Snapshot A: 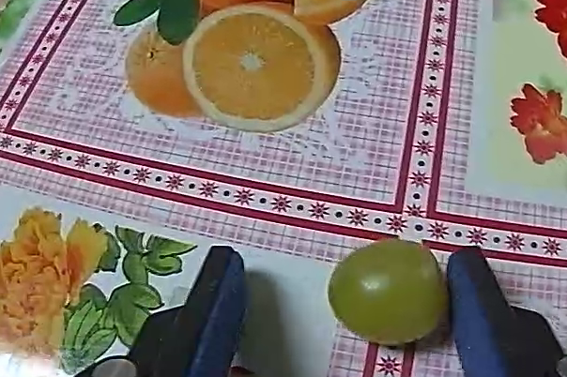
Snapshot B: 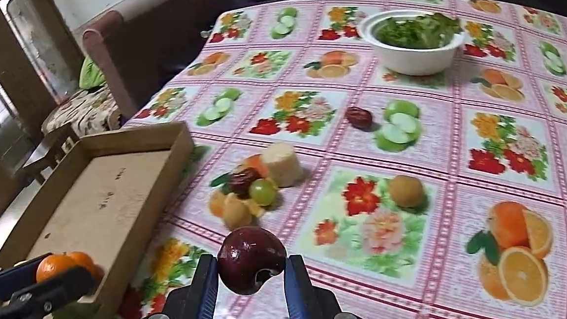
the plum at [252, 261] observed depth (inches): 5
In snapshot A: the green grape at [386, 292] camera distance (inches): 4
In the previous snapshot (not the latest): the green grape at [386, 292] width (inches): 1
